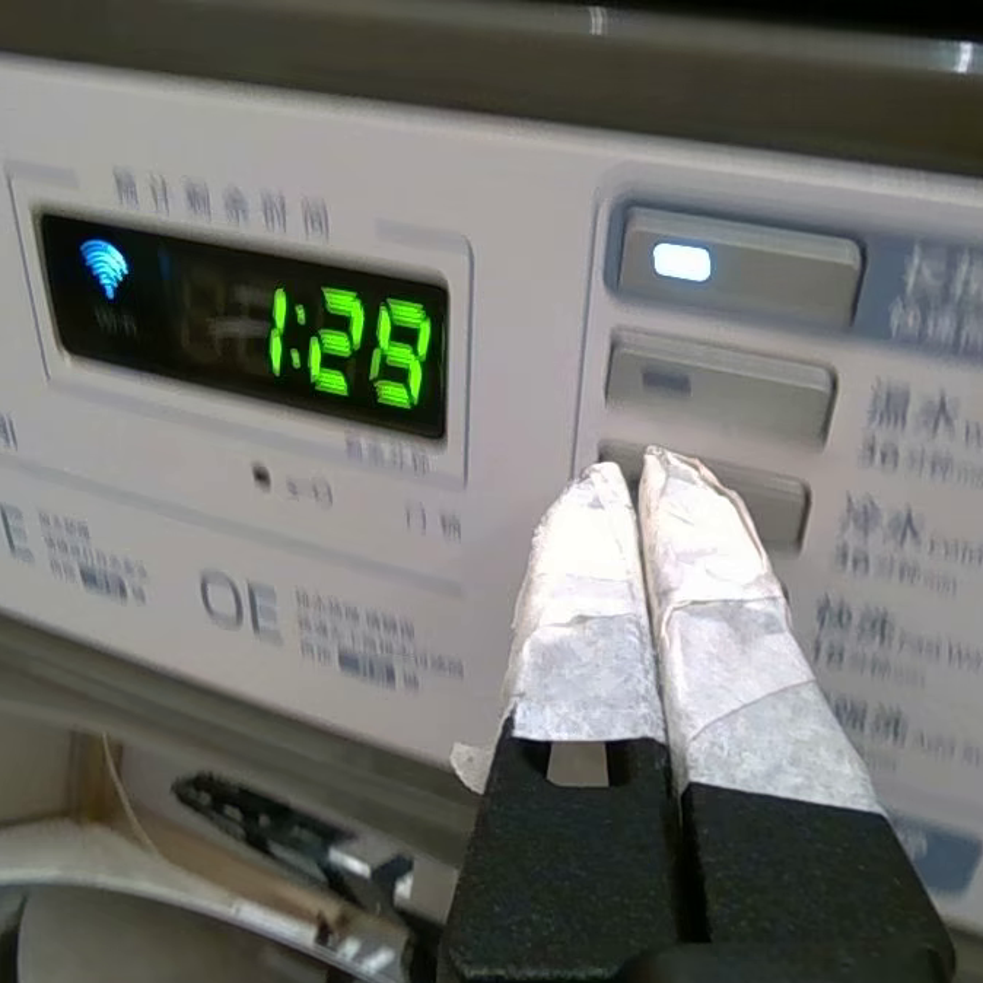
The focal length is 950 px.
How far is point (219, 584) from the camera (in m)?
0.175
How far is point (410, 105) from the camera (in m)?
0.127
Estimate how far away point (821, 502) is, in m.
0.128
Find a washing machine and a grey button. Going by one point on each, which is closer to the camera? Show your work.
Washing machine: pixel (162, 304), depth ≈ 15.3 cm
Grey button: pixel (712, 264), depth ≈ 12.2 cm
Compare the depths: 12.2 < 15.3
Answer: grey button
